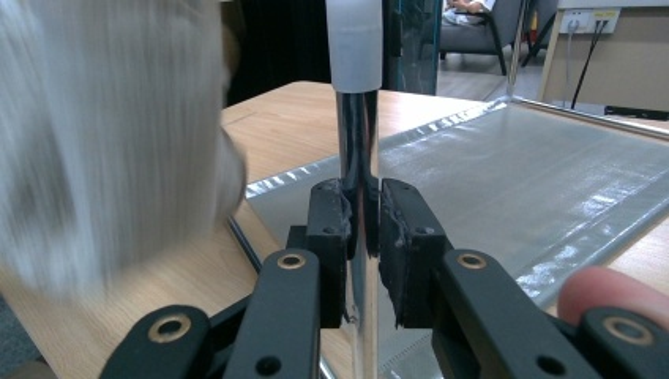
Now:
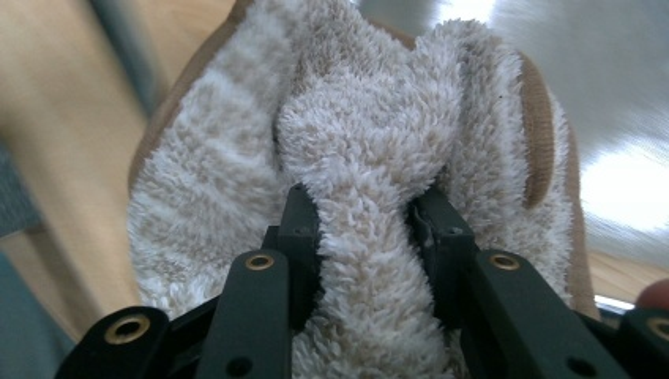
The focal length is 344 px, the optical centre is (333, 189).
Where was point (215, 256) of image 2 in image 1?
hidden
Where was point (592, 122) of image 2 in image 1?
hidden
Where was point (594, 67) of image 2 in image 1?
hidden
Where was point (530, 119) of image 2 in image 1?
hidden
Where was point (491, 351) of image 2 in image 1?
on the gripper
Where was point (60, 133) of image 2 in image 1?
[65, 295]
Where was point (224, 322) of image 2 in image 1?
on the gripper
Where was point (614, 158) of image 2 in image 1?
hidden
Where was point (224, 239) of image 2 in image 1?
hidden
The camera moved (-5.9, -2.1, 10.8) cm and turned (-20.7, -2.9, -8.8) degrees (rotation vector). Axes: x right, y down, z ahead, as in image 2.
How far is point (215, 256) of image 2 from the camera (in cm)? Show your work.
Same point in image 1: hidden, so can't triangulate
Depth by eye ≈ 9.9 cm
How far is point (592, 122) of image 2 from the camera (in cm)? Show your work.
Same point in image 1: hidden, so can't triangulate
Depth by eye ≈ 17.7 cm
